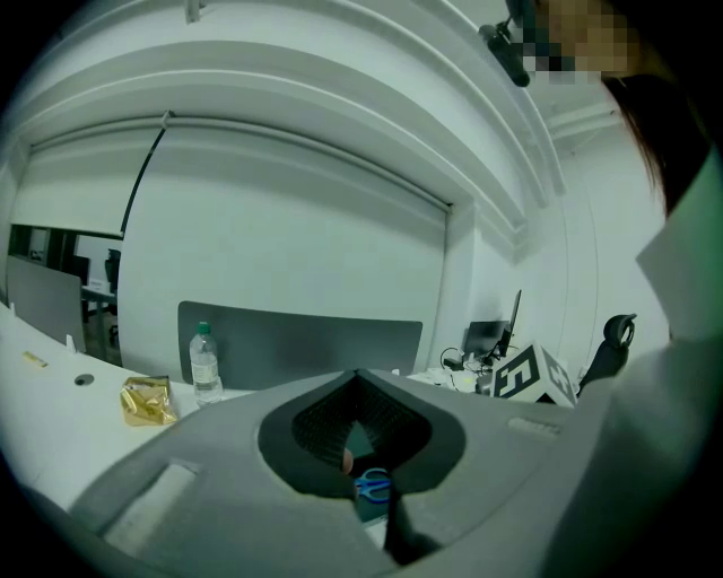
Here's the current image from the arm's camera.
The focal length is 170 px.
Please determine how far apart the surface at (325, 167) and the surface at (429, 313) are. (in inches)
41.5 in
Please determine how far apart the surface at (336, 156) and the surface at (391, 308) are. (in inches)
34.3 in
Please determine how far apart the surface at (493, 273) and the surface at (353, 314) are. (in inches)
46.3 in
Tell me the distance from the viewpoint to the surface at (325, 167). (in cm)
73.7 cm
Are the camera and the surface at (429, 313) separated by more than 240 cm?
No
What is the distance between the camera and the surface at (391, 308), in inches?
36.8 in
